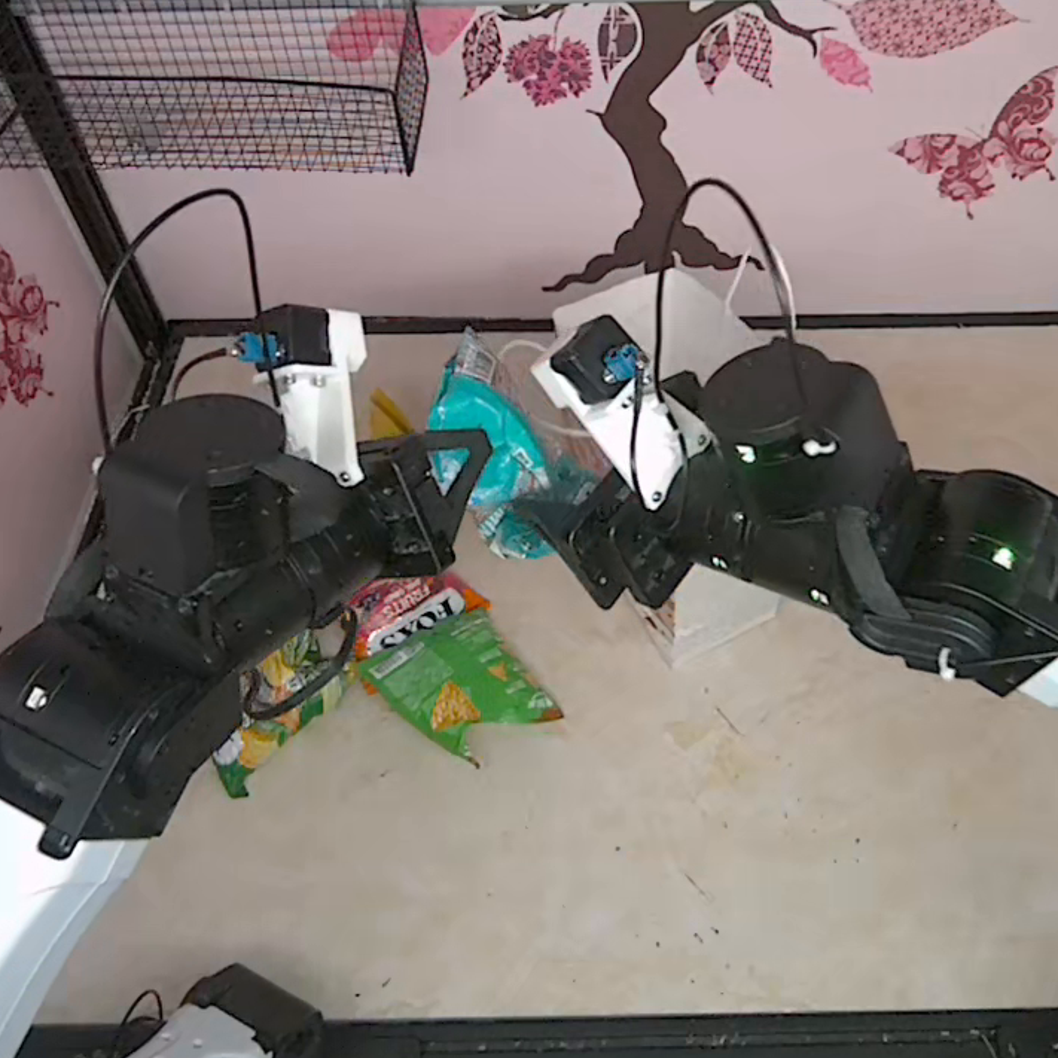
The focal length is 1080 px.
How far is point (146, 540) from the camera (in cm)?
41.7
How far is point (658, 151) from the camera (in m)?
1.12
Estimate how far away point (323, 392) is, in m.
0.54
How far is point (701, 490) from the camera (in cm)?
52.1
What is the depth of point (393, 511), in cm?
53.7
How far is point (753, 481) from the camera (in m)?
0.45
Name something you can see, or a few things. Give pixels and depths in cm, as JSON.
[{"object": "black wire basket", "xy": [279, 60], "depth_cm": 109.2}]
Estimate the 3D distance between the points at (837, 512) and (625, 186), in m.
0.76
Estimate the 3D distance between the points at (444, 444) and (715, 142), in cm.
62.3
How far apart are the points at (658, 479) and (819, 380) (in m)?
0.12
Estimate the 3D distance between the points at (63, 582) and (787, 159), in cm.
86.7
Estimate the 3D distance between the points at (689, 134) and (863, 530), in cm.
75.9
